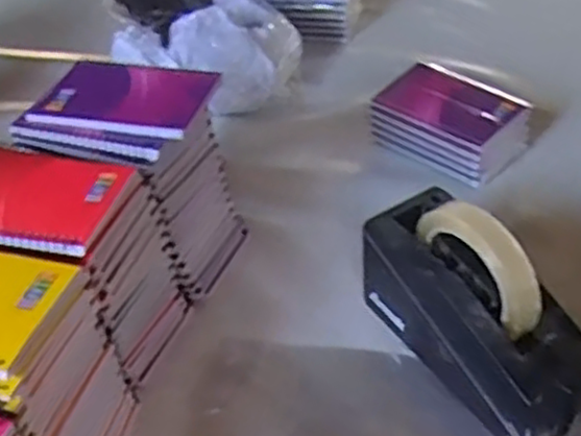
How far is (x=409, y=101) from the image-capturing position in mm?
713

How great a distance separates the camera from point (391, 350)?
573 mm

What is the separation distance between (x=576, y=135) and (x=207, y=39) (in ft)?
1.286

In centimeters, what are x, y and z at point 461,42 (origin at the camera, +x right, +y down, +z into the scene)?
(20.9, -21.5, 90.3)

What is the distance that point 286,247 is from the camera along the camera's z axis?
0.671 m

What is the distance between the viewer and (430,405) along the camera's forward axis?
1.805 feet

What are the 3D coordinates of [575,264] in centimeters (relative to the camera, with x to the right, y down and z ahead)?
(24.3, 4.0, 62.7)

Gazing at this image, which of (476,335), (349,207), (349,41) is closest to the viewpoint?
(476,335)

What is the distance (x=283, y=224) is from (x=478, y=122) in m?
0.202

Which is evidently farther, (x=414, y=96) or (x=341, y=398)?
(x=414, y=96)

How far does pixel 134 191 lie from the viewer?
515mm

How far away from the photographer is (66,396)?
1.472ft

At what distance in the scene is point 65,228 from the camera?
0.474 meters

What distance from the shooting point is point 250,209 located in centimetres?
68.7

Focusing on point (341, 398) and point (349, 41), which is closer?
point (341, 398)

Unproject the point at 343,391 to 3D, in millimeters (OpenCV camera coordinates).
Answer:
(39, 128, 545)

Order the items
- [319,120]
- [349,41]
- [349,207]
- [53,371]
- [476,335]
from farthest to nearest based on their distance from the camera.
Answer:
1. [349,41]
2. [319,120]
3. [349,207]
4. [476,335]
5. [53,371]

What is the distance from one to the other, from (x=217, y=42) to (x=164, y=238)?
0.287 meters

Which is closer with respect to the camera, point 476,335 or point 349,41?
point 476,335

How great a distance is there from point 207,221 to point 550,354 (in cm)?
29.1

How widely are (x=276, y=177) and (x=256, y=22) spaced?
18.5cm

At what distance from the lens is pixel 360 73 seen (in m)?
0.866

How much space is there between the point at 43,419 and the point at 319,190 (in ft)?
1.202
